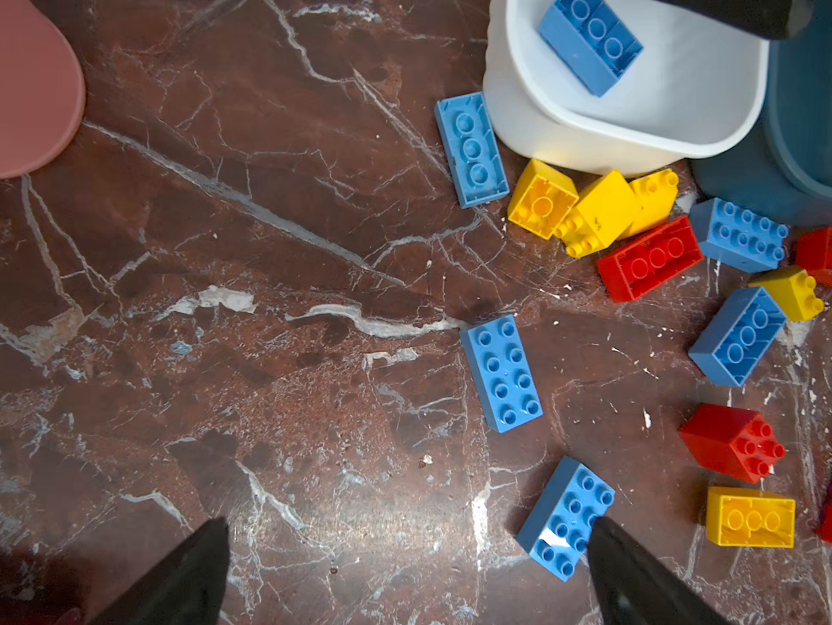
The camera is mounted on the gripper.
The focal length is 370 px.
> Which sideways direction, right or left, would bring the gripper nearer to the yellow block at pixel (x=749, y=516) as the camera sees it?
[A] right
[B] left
A
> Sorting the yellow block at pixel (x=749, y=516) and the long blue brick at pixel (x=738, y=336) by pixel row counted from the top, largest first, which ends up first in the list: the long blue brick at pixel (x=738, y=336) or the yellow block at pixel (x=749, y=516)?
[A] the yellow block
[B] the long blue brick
A
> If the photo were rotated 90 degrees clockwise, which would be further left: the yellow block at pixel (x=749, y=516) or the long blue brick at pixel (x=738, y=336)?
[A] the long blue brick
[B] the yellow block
B
